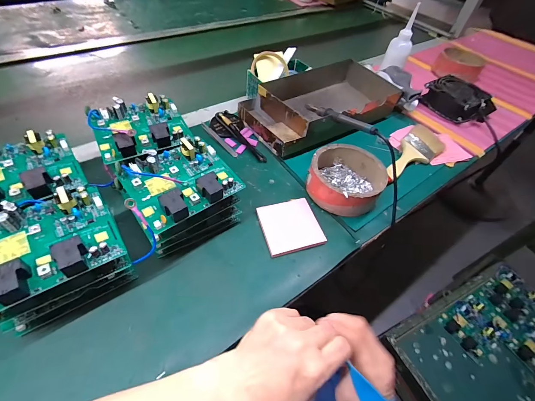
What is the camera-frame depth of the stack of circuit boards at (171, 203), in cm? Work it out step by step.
Edge pixels: (137, 222), (237, 175)
Actual size parallel to the image plane ≈ 15.5 cm
Size in pixels = √((237 - 137)² + (222 - 175)²) = 110 px
Focal length ≈ 270 px
Depth = focal length × actual size / size in pixels = 270 × 15.5 / 110 = 38.0 cm
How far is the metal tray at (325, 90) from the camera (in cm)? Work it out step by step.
Edge pixels: (252, 128), (385, 79)
Actual size parallel to the image plane ≈ 30.8 cm
Size in pixels = √((385 - 252)² + (128 - 79)²) = 142 px
Depth = focal length × actual size / size in pixels = 270 × 30.8 / 142 = 58.6 cm
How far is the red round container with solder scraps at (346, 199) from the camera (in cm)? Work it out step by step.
Edge pixels: (305, 180), (387, 180)
Actual size parallel to the image plane ≈ 13.8 cm
Size in pixels = 387 - 305 = 82 px
Depth = focal length × actual size / size in pixels = 270 × 13.8 / 82 = 45.4 cm
